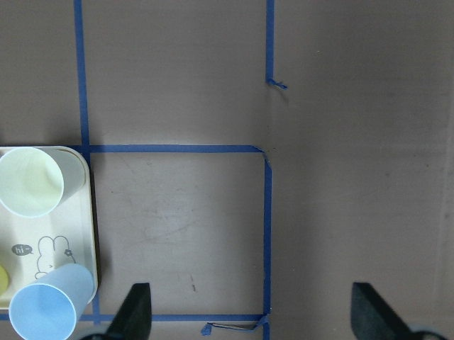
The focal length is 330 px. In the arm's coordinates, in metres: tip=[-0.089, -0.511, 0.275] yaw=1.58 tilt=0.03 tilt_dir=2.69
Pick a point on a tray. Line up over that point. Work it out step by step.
Tray: at (38, 244)
Going straight down, the gripper lands at: (236, 196)
Offset right in the image ≈ -0.271 m
Offset up in the image ≈ -0.062 m
Image right, in the arm's axes = (cos(yaw), sin(yaw)) = (cos(1.58), sin(1.58)) = (-0.009, 1.000)
Image up, in the arm's axes = (-sin(yaw), cos(yaw)) = (-1.000, -0.009)
Move = offset right · image right + offset up · image up = -0.271 · (-0.009, 1.000) + (-0.062) · (-1.000, -0.009) = (0.064, -0.270) m
New position = tip + move = (-0.089, -0.511) + (0.064, -0.270) = (-0.025, -0.781) m
Distance to move = √(0.064² + (-0.270)²) = 0.277 m
Lined up to begin with (within 0.02 m)? 0.277 ≥ 0.02, so no
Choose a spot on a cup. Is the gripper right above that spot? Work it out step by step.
Cup: at (40, 178)
Going straight down, the gripper lands at: (236, 196)
Offset right in the image ≈ -0.259 m
Offset up in the image ≈ 0.029 m
Image right, in the arm's axes = (cos(yaw), sin(yaw)) = (cos(1.58), sin(1.58)) = (-0.009, 1.000)
Image up, in the arm's axes = (-sin(yaw), cos(yaw)) = (-1.000, -0.009)
Move = offset right · image right + offset up · image up = -0.259 · (-0.009, 1.000) + 0.029 · (-1.000, -0.009) = (-0.027, -0.259) m
New position = tip + move = (-0.089, -0.511) + (-0.027, -0.259) = (-0.116, -0.770) m
Distance to move = √((-0.027)² + (-0.259)²) = 0.260 m
Lined up (within 0.02 m)? 0.260 ≥ 0.02, so no
